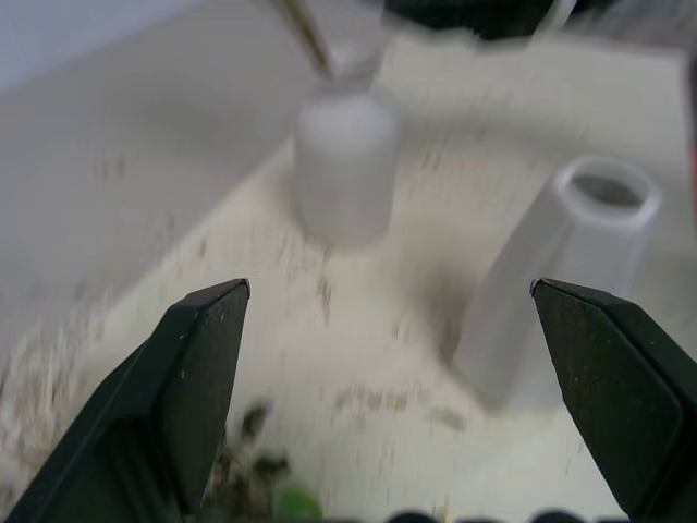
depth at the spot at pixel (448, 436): 24.6cm
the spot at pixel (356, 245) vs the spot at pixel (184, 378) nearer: the spot at pixel (184, 378)
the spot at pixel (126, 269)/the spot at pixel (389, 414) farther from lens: the spot at pixel (126, 269)
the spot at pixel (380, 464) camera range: 23.6cm
